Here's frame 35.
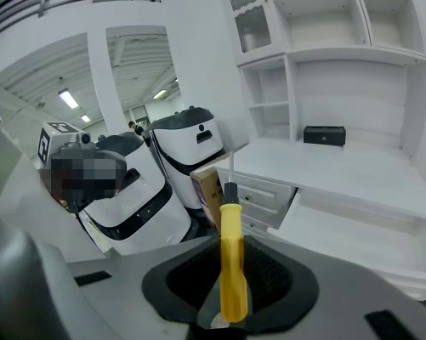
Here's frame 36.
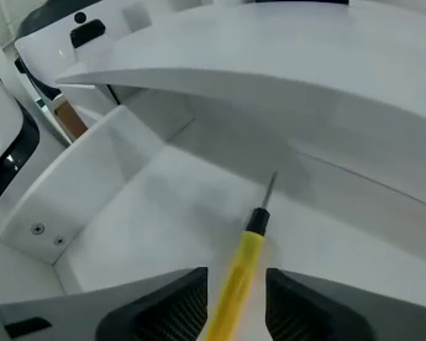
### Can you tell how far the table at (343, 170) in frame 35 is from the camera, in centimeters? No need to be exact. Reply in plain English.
Its depth is about 34 cm.

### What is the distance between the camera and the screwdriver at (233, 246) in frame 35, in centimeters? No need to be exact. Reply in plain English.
I'd estimate 9 cm.

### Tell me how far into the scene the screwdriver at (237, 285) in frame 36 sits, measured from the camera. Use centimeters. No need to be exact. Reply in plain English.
I'd estimate 12 cm.

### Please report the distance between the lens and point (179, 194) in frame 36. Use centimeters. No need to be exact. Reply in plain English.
I'd say 20 cm.

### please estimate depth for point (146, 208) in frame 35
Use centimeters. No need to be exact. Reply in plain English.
75 cm, roughly.

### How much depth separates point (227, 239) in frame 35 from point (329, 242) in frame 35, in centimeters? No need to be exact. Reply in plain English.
Something like 17 cm.

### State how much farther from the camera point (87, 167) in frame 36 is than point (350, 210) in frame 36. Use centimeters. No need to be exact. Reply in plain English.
Close to 5 cm.

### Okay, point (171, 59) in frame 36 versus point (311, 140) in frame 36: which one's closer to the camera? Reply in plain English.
It's point (171, 59) in frame 36.

